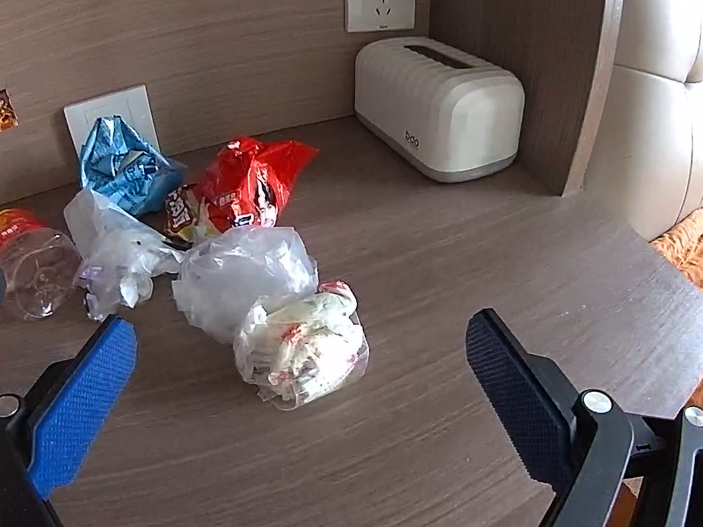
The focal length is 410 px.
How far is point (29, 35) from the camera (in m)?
0.293
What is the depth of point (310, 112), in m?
0.447
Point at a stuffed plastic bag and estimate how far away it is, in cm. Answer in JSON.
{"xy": [244, 266], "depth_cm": 21.1}
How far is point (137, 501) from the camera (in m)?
0.147
